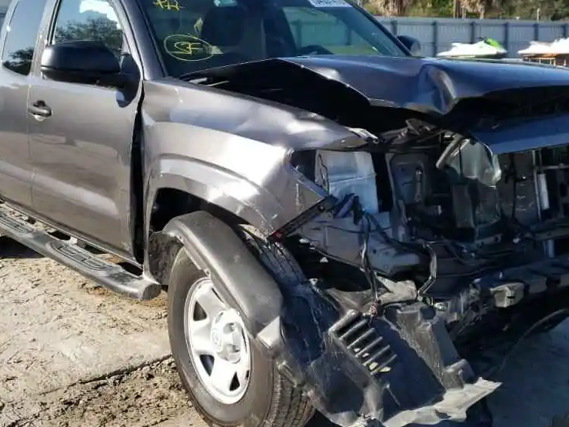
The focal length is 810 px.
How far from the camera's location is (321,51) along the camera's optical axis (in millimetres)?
4486

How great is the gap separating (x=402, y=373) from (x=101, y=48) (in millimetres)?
2100

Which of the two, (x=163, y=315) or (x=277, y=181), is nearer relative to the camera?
(x=277, y=181)

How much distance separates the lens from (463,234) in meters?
3.21

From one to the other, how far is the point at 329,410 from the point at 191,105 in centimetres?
145

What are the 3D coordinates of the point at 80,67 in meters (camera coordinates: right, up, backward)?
(-0.94, 0.68, -3.74)

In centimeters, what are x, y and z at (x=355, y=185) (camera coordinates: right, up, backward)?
(27, 11, -304)

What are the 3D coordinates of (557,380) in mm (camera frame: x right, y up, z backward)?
(1354, -828, -4050)

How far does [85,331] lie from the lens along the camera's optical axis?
187 inches

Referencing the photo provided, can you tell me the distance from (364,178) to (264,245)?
47cm

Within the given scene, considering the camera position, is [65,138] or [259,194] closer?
[259,194]

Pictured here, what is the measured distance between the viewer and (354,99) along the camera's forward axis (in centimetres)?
329

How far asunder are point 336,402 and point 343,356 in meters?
0.16

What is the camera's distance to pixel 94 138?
13.6ft

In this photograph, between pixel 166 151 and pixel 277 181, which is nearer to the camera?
pixel 277 181

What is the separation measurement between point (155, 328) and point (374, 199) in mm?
2183

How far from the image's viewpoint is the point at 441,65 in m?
3.20

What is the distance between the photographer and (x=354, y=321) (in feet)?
9.22

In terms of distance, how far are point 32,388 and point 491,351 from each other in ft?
7.28

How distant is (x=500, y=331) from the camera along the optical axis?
3.34 meters

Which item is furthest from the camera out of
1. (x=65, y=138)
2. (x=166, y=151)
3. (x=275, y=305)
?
(x=65, y=138)

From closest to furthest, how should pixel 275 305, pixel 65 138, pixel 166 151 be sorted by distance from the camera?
pixel 275 305, pixel 166 151, pixel 65 138

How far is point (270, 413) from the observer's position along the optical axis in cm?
315
